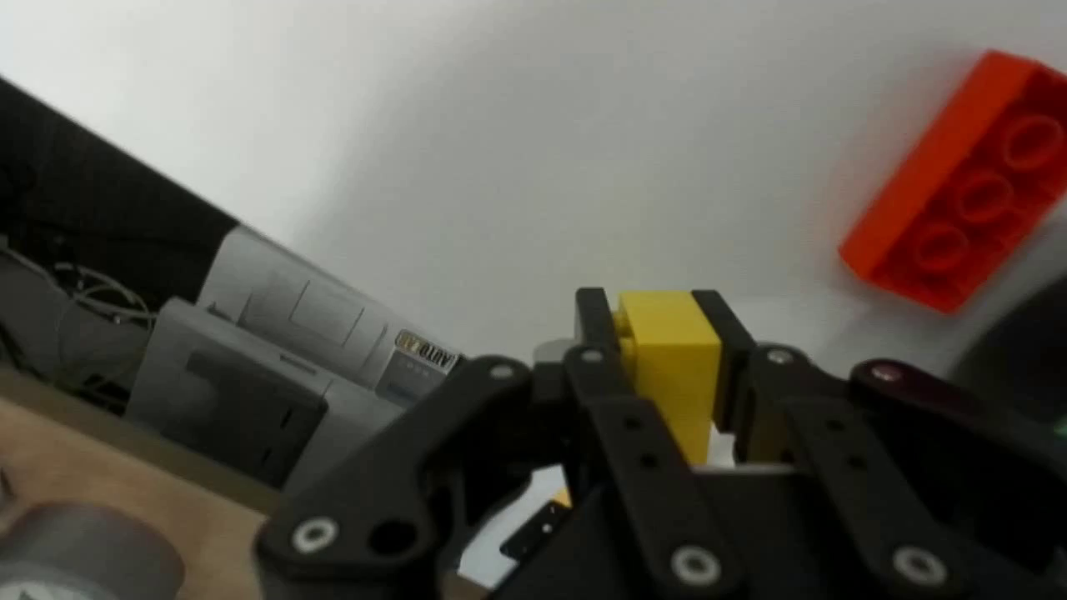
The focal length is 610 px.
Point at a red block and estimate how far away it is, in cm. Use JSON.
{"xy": [976, 186], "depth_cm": 16.2}
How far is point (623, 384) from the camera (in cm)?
11.8
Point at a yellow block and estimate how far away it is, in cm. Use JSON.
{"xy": [668, 340], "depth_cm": 14.0}
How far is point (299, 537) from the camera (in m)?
0.079
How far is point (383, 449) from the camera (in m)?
0.096
